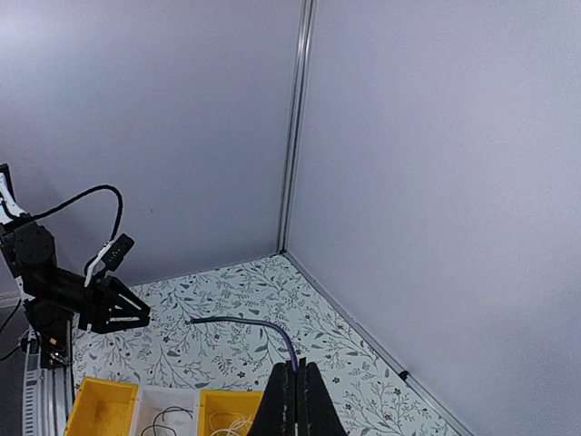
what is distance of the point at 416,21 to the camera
511 millimeters
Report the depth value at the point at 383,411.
552 millimeters
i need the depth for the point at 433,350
590 millimeters
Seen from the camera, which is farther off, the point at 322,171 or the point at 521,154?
the point at 322,171
